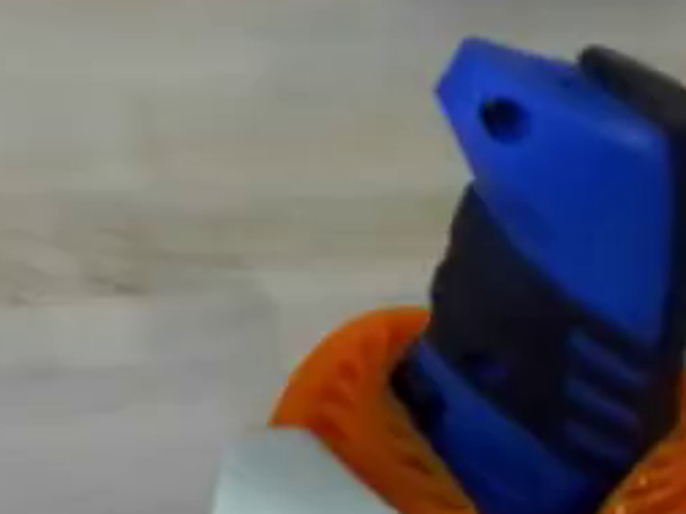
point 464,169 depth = 43.4cm.
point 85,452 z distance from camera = 40.9cm.
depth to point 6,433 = 41.1cm.
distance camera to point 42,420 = 41.2cm.
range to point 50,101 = 44.2cm.
